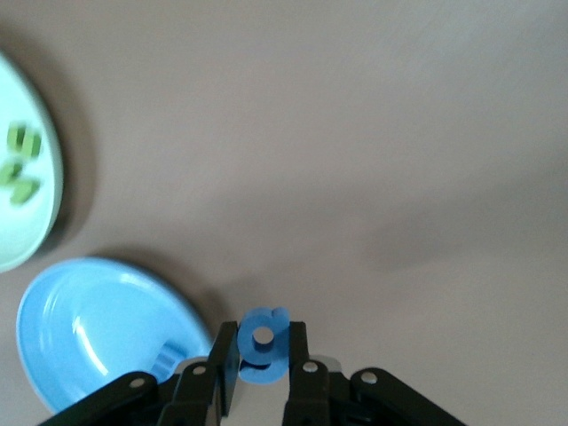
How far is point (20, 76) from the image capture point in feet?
0.88

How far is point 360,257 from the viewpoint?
25.1 cm

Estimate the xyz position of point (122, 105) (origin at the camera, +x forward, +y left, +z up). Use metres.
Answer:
(0.261, 0.125, 0.084)

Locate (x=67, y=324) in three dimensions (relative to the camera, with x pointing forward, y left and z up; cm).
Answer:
(32.5, 20.9, -10.5)

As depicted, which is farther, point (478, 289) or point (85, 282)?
point (85, 282)

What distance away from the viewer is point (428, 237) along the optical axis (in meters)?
0.24

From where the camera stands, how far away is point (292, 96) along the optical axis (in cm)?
23.2

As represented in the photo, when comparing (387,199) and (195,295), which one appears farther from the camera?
(195,295)

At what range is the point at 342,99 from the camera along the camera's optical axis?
0.740ft

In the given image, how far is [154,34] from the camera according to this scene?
0.24 m

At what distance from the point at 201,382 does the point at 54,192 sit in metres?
0.24

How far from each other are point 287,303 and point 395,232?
0.10m

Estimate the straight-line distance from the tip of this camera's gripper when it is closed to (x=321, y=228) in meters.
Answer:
0.11

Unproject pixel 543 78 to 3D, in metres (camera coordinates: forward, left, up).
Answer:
(0.198, -0.150, 0.079)

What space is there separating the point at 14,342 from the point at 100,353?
0.11m

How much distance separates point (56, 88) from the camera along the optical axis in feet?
0.89

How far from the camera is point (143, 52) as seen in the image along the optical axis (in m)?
0.25

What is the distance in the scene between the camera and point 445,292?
24.4cm

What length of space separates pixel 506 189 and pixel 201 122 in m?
0.21

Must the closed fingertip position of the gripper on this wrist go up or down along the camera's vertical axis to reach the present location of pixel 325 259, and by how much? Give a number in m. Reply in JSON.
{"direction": "up", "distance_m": 0.026}

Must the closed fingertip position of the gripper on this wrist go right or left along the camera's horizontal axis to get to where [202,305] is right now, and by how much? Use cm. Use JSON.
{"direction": "left", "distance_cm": 6.0}

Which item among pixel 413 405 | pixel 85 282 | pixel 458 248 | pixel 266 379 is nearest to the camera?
pixel 413 405

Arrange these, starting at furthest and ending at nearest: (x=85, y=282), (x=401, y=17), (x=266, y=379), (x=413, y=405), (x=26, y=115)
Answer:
(x=85, y=282) > (x=26, y=115) > (x=401, y=17) > (x=266, y=379) > (x=413, y=405)

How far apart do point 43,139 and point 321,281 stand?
0.25 m

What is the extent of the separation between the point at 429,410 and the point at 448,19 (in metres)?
0.21

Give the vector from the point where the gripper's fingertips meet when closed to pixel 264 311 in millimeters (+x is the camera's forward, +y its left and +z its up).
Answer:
(-10, -1, 16)

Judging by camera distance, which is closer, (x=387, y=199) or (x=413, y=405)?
(x=413, y=405)
